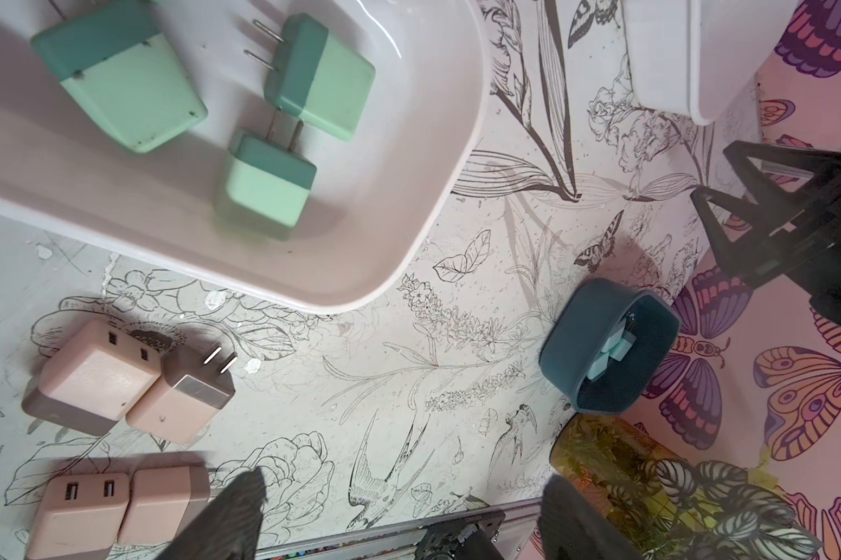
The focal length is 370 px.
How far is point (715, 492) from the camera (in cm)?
47.1
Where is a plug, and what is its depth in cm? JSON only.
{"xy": [191, 393], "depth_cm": 21.5}
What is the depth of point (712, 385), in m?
0.655
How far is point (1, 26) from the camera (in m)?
0.141
